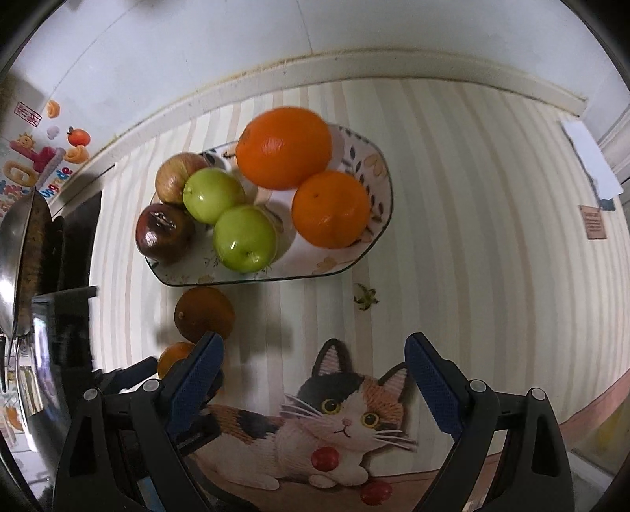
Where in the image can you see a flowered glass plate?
(370,236)

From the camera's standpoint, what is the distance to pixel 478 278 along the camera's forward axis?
0.620 ft

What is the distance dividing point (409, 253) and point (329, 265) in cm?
7.5

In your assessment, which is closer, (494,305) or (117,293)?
(494,305)

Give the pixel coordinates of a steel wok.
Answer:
(16, 244)

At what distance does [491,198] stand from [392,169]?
113 millimetres

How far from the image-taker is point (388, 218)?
0.611ft

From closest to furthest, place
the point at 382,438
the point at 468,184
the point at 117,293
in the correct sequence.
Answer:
the point at 382,438
the point at 468,184
the point at 117,293

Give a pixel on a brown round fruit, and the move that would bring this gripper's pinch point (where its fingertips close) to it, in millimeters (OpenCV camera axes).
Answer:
[205,313], offset (-89, 1, 54)

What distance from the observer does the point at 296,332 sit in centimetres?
21.4

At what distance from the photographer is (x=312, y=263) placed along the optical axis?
0.204 meters

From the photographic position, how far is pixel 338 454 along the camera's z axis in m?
0.176

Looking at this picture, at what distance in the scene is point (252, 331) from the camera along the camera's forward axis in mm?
222

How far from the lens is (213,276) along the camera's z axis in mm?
221

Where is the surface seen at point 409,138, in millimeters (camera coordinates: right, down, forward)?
(107, -142, 227)

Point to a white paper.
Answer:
(591, 158)

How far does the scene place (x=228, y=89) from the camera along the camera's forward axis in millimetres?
262

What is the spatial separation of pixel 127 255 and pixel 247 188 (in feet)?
0.699

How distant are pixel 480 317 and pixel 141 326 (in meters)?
0.384

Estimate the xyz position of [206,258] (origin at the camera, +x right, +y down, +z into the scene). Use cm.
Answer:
(-11.0, -0.9, 23.6)

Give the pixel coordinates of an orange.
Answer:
(175, 357)

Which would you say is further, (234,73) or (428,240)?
(234,73)
